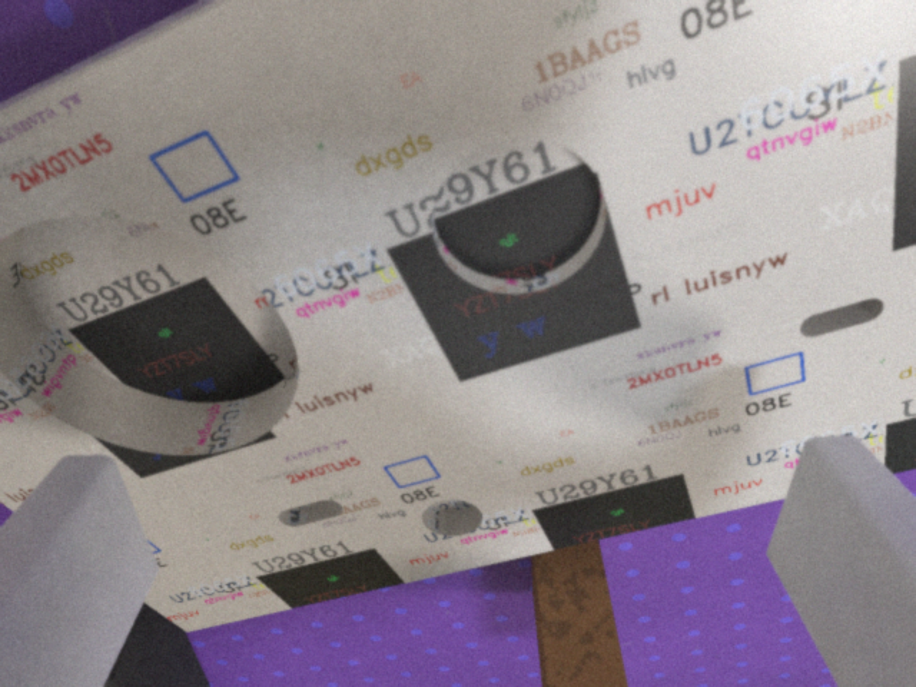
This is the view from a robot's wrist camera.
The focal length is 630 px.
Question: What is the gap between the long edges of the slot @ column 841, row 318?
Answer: roughly 0.2 inches

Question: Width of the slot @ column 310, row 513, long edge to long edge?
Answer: roughly 0.2 inches

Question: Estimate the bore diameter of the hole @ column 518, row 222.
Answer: roughly 0.9 inches

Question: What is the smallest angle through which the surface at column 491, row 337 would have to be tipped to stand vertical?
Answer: roughly 90 deg

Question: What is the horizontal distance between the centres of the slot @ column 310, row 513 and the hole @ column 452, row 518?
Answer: roughly 1.1 inches

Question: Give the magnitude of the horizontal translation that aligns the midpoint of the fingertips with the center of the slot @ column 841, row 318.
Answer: roughly 2.3 inches

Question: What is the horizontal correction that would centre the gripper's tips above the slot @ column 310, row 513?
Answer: roughly 1.7 inches

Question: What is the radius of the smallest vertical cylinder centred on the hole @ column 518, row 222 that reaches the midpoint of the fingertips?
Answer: roughly 1.3 inches

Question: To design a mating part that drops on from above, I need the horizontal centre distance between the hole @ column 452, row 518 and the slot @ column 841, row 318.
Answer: roughly 2.9 inches

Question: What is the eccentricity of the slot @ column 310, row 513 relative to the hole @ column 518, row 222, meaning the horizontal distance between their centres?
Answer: roughly 2.8 inches

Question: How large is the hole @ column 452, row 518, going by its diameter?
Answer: roughly 0.5 inches

